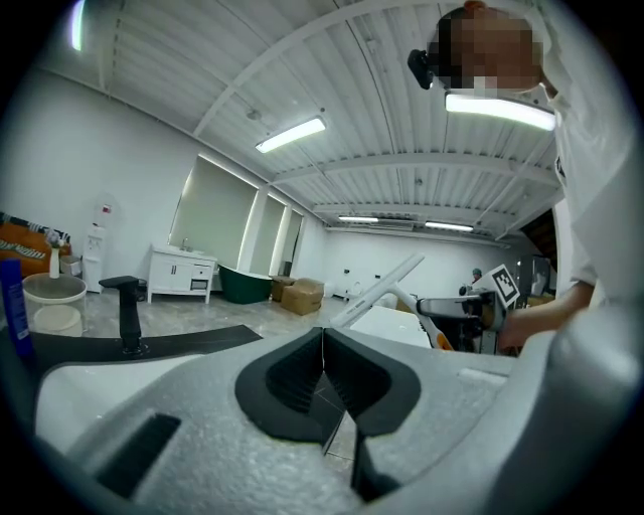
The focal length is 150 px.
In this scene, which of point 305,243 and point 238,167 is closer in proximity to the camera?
point 238,167

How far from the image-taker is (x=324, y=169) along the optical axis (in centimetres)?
266.2

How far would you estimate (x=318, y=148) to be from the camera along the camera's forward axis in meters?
2.298

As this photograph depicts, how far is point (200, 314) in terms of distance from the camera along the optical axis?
1.806 meters

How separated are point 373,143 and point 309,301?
122.18 inches

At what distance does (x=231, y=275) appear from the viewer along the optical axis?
8.300 ft

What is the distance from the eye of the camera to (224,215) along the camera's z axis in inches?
112.94

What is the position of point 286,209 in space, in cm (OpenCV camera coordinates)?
(-108.0, -133.1, 436.0)

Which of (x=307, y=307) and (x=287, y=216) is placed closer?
(x=307, y=307)

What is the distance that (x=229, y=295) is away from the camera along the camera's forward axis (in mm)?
2606

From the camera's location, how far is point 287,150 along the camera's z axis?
96.27 inches

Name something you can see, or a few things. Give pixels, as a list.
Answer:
- squeegee (377, 291)

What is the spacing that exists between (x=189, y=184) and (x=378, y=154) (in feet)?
11.028

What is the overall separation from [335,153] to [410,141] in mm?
1217

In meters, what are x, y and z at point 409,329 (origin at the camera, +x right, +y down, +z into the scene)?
(0.933, 0.813, 1.418)

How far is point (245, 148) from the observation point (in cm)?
244.7

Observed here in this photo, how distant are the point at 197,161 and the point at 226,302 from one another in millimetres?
2772

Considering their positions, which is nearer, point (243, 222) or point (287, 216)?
point (243, 222)
